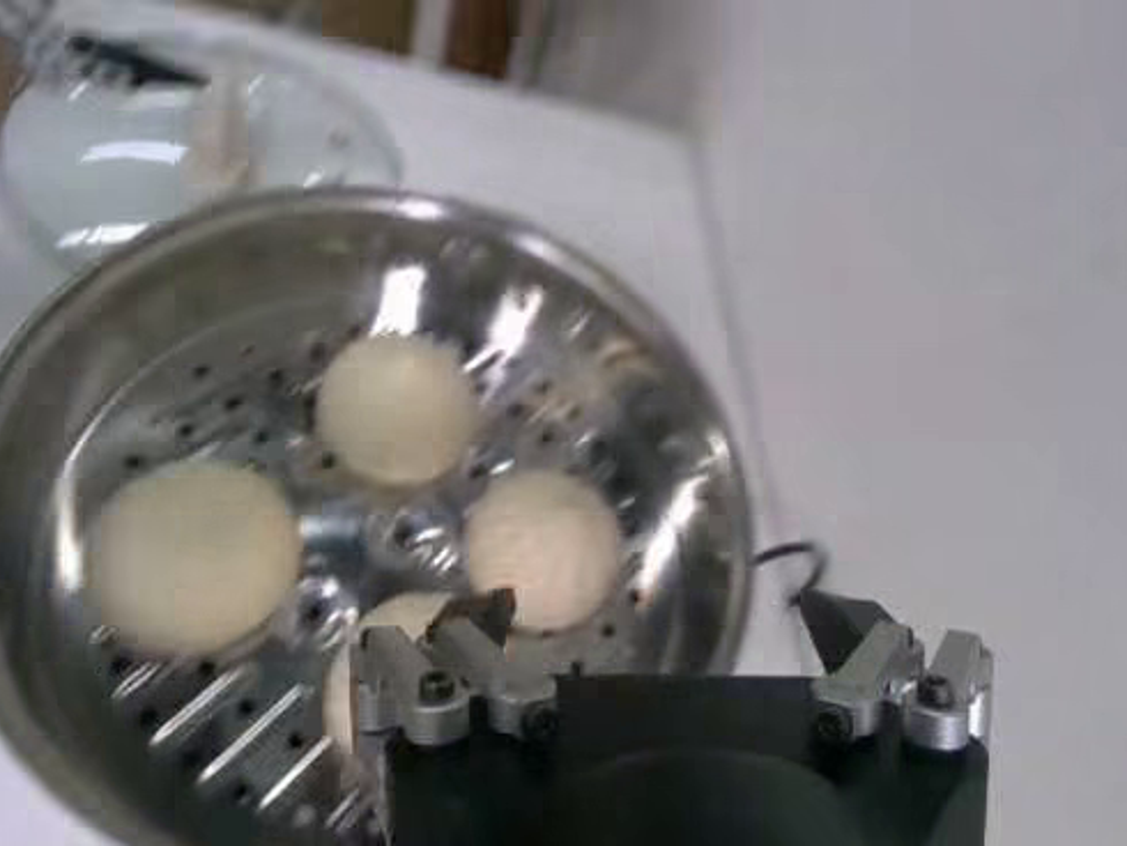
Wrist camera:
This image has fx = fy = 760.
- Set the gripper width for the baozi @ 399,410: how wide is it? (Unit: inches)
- 3.0 inches
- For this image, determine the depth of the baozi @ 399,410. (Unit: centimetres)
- 34.1 centimetres
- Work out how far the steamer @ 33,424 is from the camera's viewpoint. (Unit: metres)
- 0.283 metres
